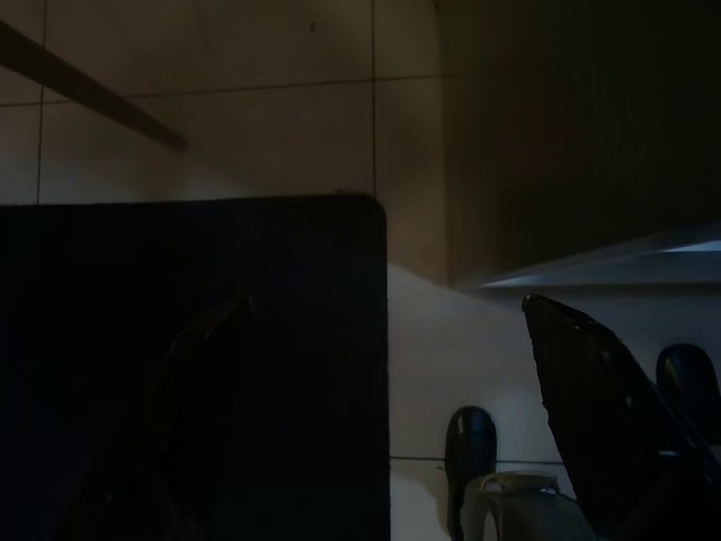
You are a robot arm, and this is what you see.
Question: Estimate the camera's range to the spot at x=368, y=301. Reply in plain English.
Answer: The estimated depth of the spot at x=368, y=301 from the camera is 67.4cm.

Question: Give me the range from the camera to the spot at x=403, y=455. Reply in plain English.
Answer: Seen from the camera, the spot at x=403, y=455 lies at a depth of 65.3cm.

Question: Length of the straight line joining the spot at x=457, y=321 and the spot at x=151, y=143? Reply in plain English.
Answer: The Euclidean distance from the spot at x=457, y=321 to the spot at x=151, y=143 measures 58.2cm.

Question: Is the spot at x=457, y=321 more distant from the camera than 100cm?
Answer: Nope.

